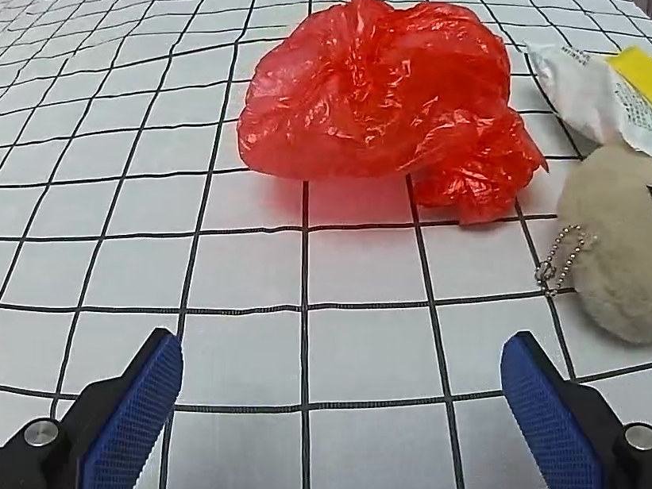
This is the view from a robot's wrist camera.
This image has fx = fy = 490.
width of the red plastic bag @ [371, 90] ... 0.111 m
